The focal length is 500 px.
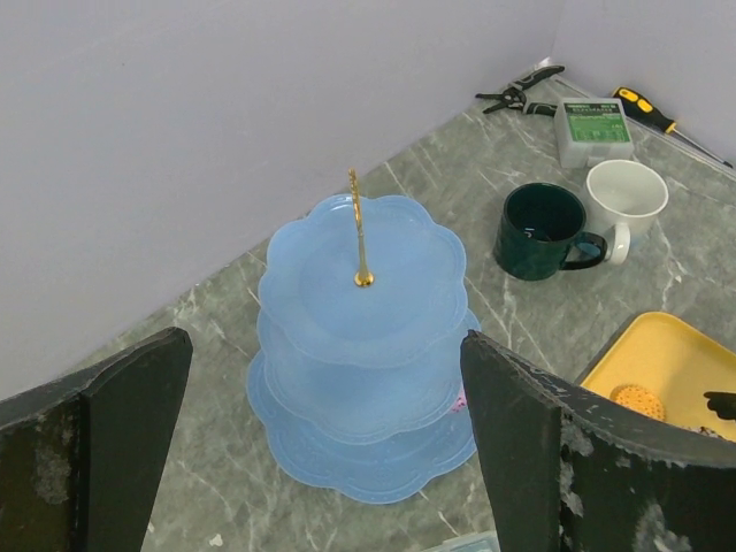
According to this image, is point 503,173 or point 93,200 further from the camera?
point 503,173

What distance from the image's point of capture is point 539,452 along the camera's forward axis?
91mm

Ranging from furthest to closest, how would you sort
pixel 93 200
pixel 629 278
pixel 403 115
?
pixel 403 115 → pixel 629 278 → pixel 93 200

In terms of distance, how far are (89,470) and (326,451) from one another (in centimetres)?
43.7

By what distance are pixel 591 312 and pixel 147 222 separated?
0.514 meters

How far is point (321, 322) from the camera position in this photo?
0.362 meters

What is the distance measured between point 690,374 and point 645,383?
51mm

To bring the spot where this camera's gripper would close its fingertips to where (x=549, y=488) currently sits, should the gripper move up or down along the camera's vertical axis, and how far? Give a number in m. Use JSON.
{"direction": "down", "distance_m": 0.019}

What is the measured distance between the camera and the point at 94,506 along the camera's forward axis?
0.090 m

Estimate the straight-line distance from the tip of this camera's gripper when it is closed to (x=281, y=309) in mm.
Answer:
220

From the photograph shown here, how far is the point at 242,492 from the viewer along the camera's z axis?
1.606 ft

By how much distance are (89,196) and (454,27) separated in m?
0.503

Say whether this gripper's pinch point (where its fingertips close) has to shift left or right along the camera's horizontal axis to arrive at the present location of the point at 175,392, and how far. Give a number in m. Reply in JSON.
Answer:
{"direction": "left", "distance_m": 0.040}

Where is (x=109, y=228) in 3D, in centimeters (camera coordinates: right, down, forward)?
(-26.7, -4.9, 49.9)

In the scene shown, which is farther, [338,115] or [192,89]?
[338,115]

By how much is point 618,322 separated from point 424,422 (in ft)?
1.001

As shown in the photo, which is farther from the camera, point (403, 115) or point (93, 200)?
point (403, 115)

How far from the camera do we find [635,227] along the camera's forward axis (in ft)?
1.868

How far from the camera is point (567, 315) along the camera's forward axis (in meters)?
0.590

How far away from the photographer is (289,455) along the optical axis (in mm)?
495

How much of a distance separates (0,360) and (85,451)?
0.542 m

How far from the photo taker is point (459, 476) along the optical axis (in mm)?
495

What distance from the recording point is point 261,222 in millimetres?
645

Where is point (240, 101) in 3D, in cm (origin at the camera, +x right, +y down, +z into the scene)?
(-13.4, -18.3, 51.6)

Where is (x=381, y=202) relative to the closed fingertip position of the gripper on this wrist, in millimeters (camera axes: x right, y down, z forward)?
(24, -78, 263)

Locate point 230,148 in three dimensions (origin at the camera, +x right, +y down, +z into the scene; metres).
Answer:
(-0.153, -0.141, 0.543)

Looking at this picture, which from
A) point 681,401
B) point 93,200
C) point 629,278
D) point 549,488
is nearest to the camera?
point 549,488
